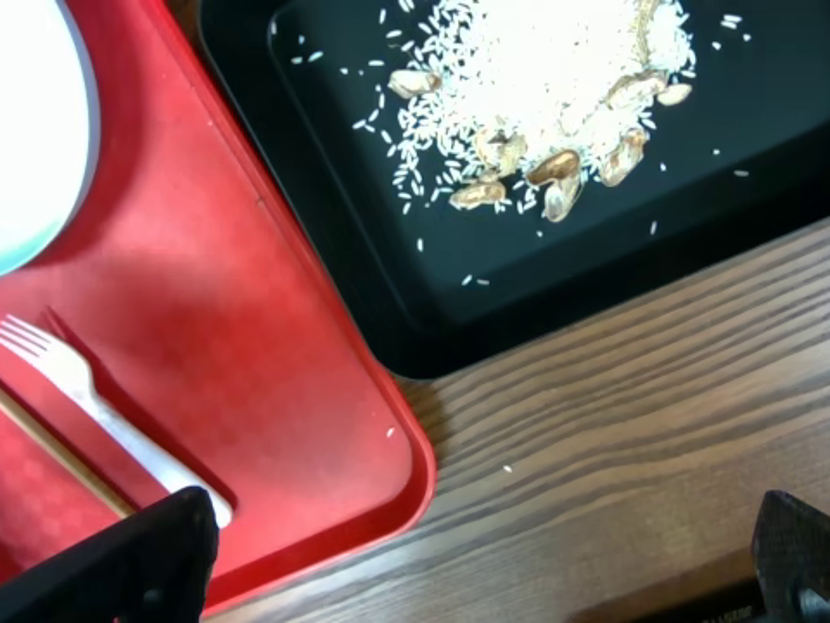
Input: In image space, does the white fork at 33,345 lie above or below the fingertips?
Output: The white fork at 33,345 appears above the fingertips in the camera image.
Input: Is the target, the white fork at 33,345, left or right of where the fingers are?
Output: I'd say left.
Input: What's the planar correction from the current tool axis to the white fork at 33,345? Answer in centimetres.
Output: It's 24.6 centimetres to the left and 7.2 centimetres down.
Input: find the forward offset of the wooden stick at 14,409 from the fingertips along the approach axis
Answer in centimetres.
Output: Approx. 19.0 centimetres.
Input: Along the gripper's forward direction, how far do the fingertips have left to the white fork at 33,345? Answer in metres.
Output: 0.193 metres.
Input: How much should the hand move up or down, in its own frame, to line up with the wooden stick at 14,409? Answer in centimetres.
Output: Move the gripper 11.1 centimetres down.
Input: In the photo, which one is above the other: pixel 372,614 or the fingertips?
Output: In the photo, the fingertips are above pixel 372,614.
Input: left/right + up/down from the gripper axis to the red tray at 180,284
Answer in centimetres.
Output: The in-plane displacement from the gripper axis to the red tray at 180,284 amounts to 15.9 centimetres to the left and 3.7 centimetres down.
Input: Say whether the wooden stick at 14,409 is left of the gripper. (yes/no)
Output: yes
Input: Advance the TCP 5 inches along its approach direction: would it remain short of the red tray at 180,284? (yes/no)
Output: yes
